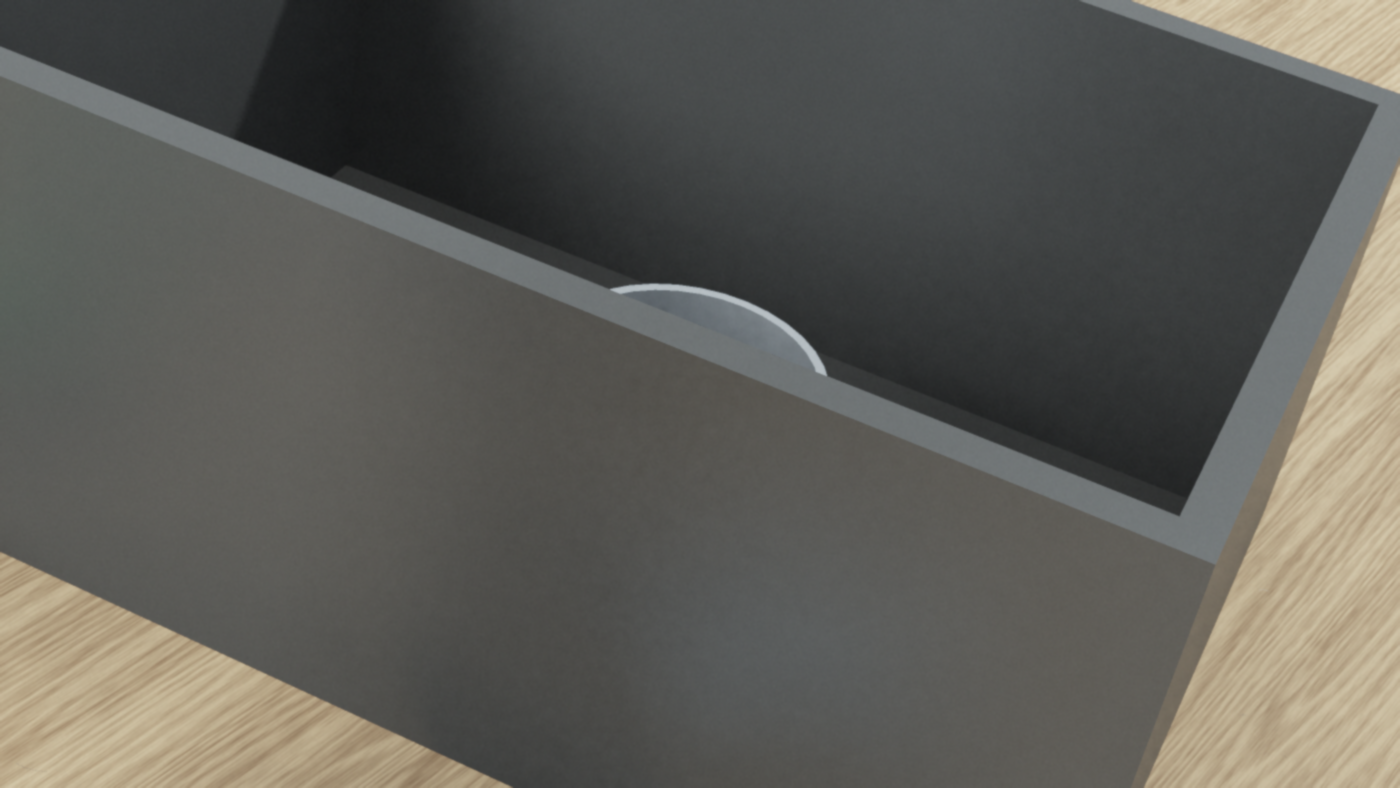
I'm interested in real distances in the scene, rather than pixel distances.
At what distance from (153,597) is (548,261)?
239mm

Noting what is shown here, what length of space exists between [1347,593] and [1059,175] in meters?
0.175

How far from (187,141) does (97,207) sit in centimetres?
3.8

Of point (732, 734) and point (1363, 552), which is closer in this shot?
point (732, 734)

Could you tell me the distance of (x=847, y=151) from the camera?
843mm

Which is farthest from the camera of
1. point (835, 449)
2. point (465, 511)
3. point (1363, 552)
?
point (1363, 552)

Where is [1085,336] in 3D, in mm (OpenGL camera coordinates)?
(133, 20, -841)

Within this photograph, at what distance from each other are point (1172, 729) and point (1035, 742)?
16.8cm

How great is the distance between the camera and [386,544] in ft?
2.212

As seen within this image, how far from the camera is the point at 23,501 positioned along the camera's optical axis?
2.396 ft

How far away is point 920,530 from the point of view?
59.3 cm

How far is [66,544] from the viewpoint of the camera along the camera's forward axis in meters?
0.732

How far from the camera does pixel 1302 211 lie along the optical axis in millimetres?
783

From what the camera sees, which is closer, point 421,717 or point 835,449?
point 835,449

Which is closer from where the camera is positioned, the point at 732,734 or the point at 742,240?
the point at 732,734

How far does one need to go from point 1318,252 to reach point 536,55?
31.5 centimetres

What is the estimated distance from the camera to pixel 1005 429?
2.865 ft

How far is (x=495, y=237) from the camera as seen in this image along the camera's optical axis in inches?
36.16

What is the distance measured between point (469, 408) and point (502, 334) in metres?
0.028

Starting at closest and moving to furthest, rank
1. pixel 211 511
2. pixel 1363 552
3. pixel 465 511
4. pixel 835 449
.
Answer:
pixel 835 449
pixel 465 511
pixel 211 511
pixel 1363 552

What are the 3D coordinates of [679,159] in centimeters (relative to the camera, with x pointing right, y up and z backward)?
(-0.7, 8.4, -87.5)

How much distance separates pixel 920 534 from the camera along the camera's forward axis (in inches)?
23.39

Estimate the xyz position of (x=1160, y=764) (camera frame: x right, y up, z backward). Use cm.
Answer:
(14.2, -11.4, -75.4)
